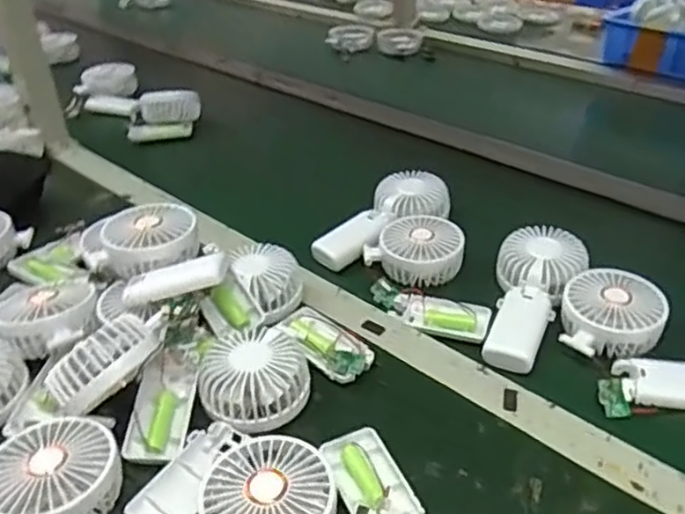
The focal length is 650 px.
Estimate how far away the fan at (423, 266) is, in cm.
66.2
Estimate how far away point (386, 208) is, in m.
0.730
